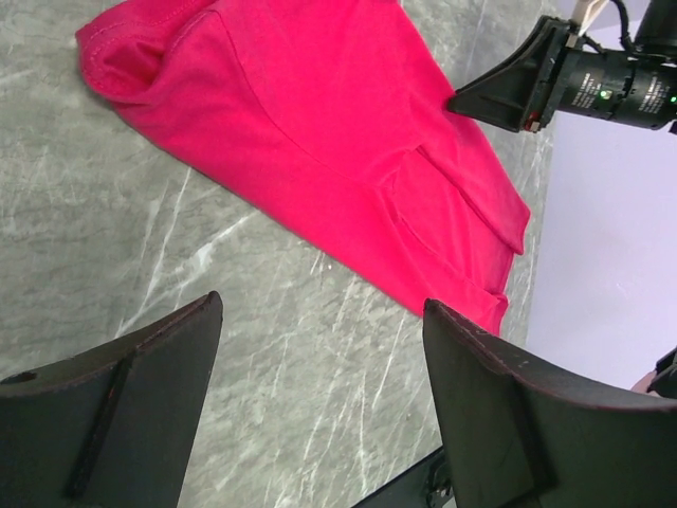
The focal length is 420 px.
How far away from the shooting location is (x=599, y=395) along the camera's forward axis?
6.5 cm

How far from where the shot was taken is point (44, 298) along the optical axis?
0.205m

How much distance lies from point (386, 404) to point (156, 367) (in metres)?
0.395

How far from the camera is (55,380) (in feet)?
0.240

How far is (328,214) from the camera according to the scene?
34.0 centimetres

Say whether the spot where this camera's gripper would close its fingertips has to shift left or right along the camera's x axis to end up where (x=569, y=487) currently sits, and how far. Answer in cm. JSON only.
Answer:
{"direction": "right", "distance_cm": 4.0}

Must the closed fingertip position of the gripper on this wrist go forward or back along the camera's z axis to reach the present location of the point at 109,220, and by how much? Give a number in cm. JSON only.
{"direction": "forward", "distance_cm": 7.3}

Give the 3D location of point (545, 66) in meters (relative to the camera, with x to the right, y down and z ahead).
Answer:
(0.189, -0.173, 0.372)

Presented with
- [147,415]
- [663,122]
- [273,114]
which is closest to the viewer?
[147,415]

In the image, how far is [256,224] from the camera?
0.295 m

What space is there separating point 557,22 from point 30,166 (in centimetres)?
41.6

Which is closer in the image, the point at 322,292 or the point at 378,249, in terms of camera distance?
the point at 322,292

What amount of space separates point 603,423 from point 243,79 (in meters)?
0.265

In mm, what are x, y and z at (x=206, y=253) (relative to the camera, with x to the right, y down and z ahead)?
(-85, -2, 269)

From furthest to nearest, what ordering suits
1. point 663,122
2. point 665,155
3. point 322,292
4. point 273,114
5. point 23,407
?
point 665,155 > point 663,122 > point 322,292 > point 273,114 > point 23,407

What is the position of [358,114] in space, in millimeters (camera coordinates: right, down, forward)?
(18, -119, 346)

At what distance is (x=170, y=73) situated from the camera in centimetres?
22.4

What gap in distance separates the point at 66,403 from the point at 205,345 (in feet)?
0.219

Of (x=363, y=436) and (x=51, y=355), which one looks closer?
(x=51, y=355)

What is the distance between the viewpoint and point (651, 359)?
2.311 ft

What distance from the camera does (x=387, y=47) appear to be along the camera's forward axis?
0.362 meters

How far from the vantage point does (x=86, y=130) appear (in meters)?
0.209

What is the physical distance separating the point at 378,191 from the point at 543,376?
0.311 m

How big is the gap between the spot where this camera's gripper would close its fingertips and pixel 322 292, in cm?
20.6

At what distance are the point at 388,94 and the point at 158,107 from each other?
0.213m

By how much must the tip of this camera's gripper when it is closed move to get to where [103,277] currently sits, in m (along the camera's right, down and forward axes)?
(-0.121, -0.006, 0.075)

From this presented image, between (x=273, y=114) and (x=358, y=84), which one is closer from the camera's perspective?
(x=273, y=114)
